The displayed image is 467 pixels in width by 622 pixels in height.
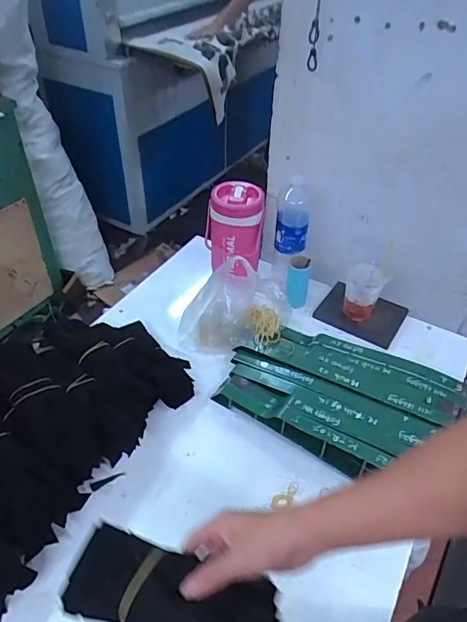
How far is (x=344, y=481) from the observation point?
87.6 cm

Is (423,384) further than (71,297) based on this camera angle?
No

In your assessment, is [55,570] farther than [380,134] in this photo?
No

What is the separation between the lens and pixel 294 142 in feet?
4.01

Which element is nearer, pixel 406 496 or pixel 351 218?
pixel 406 496

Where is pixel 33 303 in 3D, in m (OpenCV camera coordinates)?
(-0.886, -0.031, 2.065)

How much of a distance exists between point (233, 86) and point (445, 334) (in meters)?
1.68

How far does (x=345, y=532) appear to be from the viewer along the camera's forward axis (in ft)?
1.45

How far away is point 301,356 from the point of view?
1010 mm

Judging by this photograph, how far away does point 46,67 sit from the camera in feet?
6.05

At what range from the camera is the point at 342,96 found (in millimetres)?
1072

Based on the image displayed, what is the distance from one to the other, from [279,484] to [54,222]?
1.62 m

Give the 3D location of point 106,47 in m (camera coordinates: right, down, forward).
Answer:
(-0.536, -1.114, 1.965)

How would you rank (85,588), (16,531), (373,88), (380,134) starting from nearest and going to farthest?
1. (85,588)
2. (16,531)
3. (373,88)
4. (380,134)

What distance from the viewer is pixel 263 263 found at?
4.513ft

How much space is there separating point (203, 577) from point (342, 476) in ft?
1.60

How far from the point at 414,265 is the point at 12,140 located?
1.44 m

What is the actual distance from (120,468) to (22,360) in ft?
0.89

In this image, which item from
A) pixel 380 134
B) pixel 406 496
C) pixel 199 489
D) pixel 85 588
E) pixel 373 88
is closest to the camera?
pixel 406 496

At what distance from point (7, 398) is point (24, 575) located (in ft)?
0.91

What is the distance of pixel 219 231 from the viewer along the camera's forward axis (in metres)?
1.18

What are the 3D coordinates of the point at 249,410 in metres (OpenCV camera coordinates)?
(0.033, 0.206, 0.959)

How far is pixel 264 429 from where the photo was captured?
3.114ft
